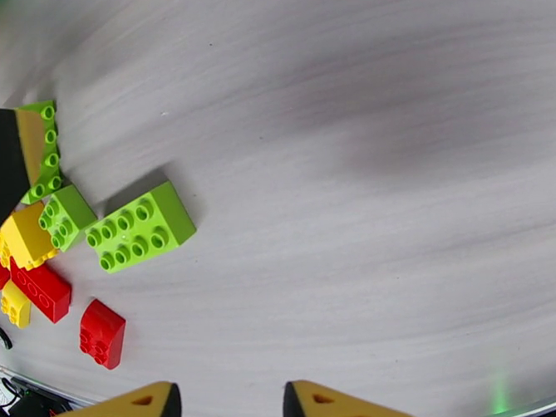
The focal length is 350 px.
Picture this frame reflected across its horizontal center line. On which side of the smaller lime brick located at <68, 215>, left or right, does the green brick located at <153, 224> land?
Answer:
right
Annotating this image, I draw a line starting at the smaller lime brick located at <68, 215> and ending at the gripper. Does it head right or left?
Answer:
right
